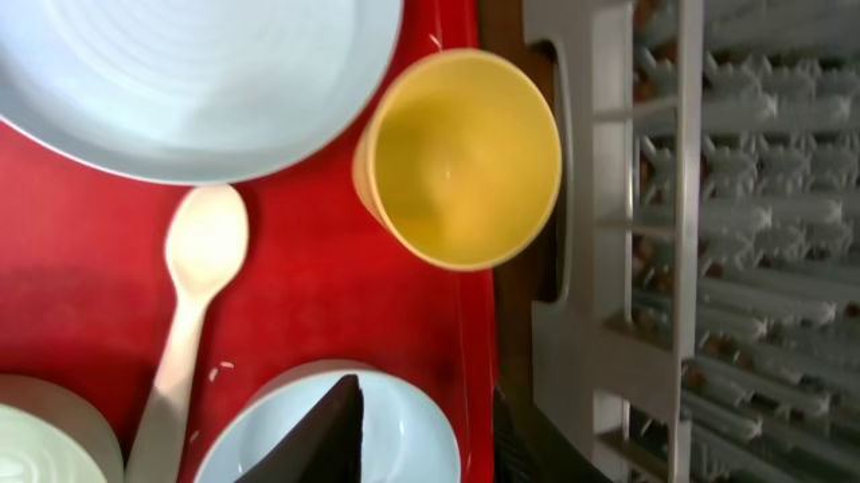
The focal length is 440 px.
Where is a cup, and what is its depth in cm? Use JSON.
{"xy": [464, 161], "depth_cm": 22.0}
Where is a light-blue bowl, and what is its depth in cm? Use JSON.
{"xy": [405, 430], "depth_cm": 24.1}
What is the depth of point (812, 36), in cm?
27.6
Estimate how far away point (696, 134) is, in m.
0.169
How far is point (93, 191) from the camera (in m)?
0.188
